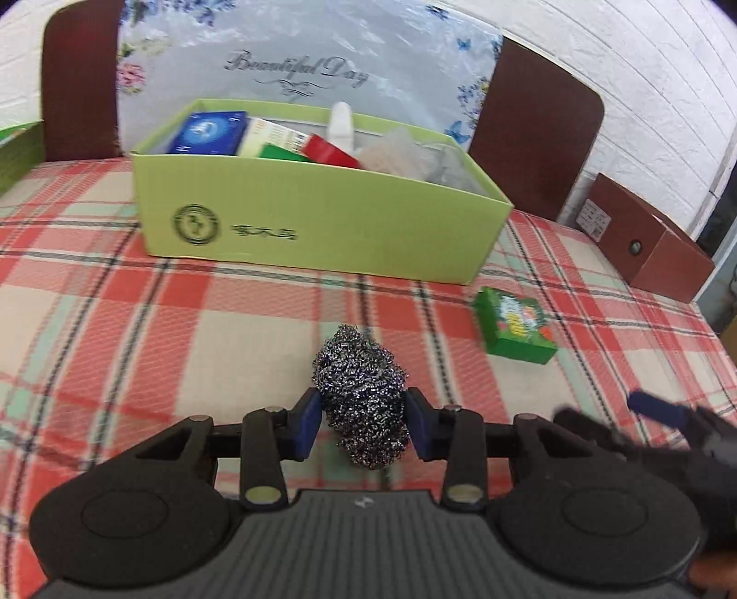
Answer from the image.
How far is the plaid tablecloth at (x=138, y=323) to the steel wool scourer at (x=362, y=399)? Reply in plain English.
approx 15.7 cm
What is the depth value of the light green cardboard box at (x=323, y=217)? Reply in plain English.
22.4 cm or so.
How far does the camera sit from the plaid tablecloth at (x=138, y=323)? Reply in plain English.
Around 18.8 cm.
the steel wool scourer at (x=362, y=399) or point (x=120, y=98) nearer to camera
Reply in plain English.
The steel wool scourer at (x=362, y=399) is in front.
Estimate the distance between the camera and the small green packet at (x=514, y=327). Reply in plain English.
Somewhere near 24.1 cm.
